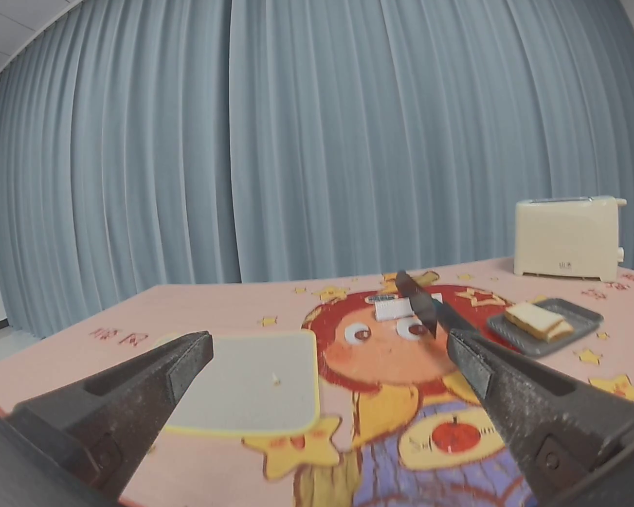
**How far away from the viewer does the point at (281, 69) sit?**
0.995 meters

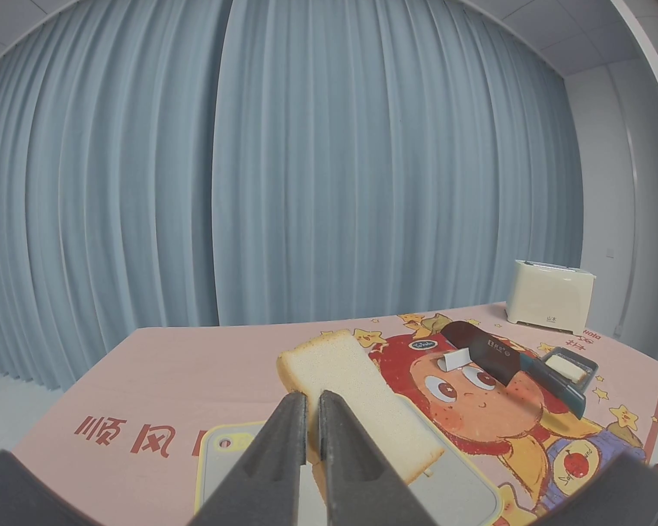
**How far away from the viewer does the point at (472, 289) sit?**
1.244 meters

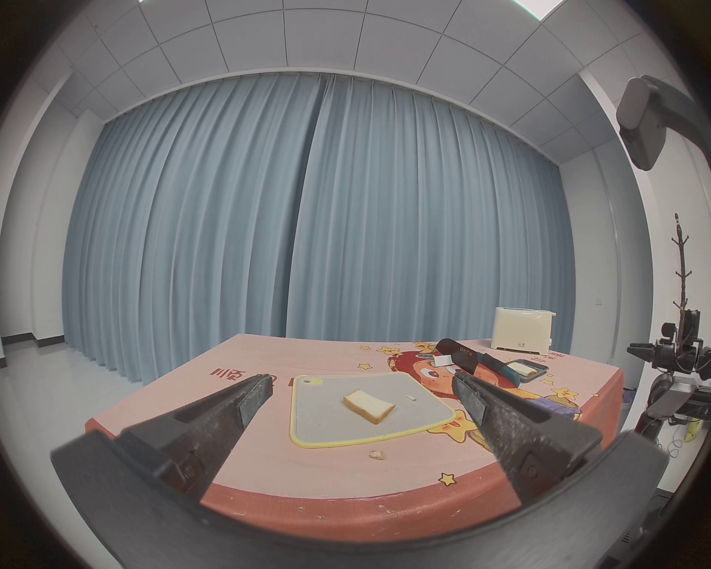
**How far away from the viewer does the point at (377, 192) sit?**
1.223 meters

